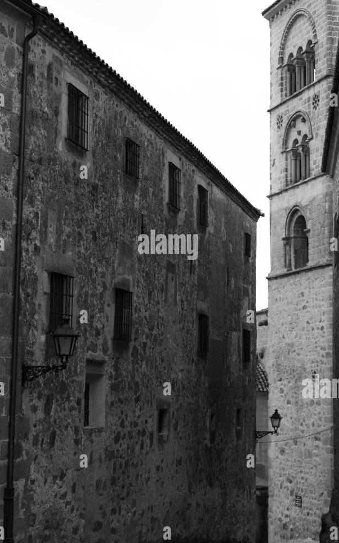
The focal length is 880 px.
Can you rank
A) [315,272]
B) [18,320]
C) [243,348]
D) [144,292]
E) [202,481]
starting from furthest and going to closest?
1. [315,272]
2. [243,348]
3. [202,481]
4. [144,292]
5. [18,320]

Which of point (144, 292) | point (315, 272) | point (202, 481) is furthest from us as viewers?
point (315, 272)

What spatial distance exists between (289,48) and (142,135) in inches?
806

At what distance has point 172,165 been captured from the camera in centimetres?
1787

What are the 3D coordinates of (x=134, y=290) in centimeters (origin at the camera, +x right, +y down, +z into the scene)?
(-62, 33, 1537)

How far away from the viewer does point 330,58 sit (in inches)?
1258

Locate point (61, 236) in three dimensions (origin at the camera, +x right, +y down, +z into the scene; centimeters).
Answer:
(-154, -50, 1257)

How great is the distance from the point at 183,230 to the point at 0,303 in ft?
26.2

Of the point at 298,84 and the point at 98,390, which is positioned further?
the point at 298,84

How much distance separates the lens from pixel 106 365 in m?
14.0

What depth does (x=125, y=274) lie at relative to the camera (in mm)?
14991

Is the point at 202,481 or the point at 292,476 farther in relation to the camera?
the point at 292,476

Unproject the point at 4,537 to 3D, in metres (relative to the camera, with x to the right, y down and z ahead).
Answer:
(-2.02, 3.26, 10.77)

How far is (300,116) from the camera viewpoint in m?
34.1

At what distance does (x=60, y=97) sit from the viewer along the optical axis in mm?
12691

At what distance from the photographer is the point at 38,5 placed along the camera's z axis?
1163cm

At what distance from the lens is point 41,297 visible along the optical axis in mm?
11950

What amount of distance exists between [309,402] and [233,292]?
901 cm

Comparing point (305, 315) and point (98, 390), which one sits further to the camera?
point (305, 315)

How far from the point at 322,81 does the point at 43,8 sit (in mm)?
21932

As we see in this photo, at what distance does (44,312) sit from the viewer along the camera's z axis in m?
12.0

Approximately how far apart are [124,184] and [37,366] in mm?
4627

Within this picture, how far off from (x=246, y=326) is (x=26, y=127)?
13.9 meters
